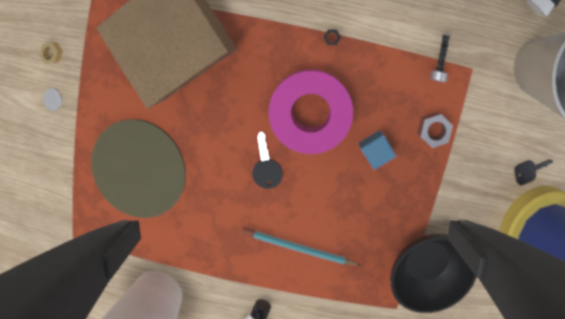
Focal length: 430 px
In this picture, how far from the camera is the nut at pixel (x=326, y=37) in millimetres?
roughly 330 millimetres
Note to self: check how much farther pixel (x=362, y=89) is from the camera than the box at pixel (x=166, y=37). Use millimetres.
roughly 47 millimetres
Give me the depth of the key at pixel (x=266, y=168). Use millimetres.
roughly 369 millimetres
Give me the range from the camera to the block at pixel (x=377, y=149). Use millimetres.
roughly 338 millimetres
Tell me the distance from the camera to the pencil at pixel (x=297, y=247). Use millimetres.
roughly 385 millimetres
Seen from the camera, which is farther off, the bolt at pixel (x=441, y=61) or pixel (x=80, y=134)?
pixel (x=80, y=134)
